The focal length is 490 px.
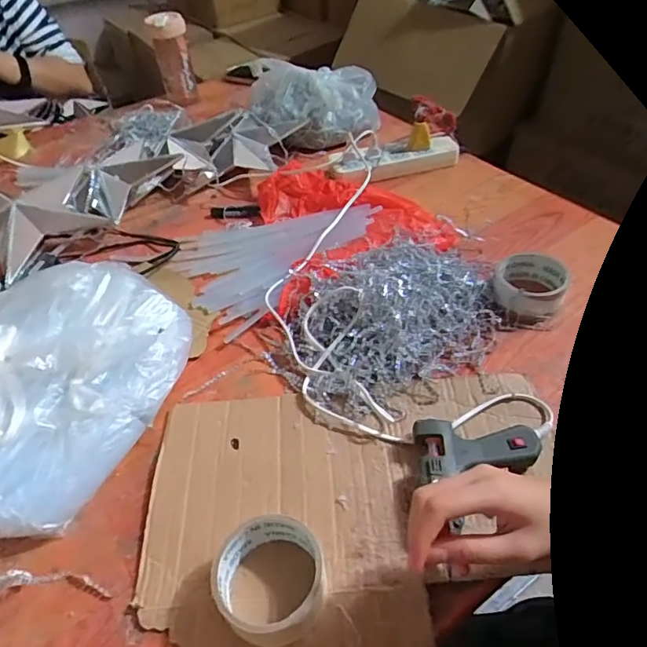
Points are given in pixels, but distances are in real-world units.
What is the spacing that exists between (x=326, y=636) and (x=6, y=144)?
3.593 ft

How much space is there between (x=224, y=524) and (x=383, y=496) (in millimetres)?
146

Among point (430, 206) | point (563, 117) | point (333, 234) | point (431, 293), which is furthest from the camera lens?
point (563, 117)

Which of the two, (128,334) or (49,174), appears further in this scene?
(49,174)

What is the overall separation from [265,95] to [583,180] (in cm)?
117.1

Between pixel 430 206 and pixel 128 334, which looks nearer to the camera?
pixel 128 334

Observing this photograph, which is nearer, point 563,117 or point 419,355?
point 419,355

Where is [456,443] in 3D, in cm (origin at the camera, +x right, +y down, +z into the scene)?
(12.3, 11.1, 45.5)

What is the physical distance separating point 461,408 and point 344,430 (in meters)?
0.125

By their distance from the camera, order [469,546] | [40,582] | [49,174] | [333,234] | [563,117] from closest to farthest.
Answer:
[469,546] → [40,582] → [333,234] → [49,174] → [563,117]

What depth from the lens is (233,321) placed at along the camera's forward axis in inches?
24.75

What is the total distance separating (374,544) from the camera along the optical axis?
420 mm

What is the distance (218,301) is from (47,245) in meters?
0.323

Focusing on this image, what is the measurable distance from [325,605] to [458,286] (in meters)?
0.387

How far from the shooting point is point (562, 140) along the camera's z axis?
5.224ft

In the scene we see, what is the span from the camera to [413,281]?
59.0 centimetres

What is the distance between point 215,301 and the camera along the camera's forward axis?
0.660 m

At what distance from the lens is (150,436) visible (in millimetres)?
513

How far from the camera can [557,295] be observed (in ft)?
1.892

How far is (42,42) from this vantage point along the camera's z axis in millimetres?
1288

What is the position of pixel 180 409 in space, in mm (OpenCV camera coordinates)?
(-154, 93, 534)

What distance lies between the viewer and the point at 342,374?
0.525 metres

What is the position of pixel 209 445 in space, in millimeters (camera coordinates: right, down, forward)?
(-115, 123, 495)
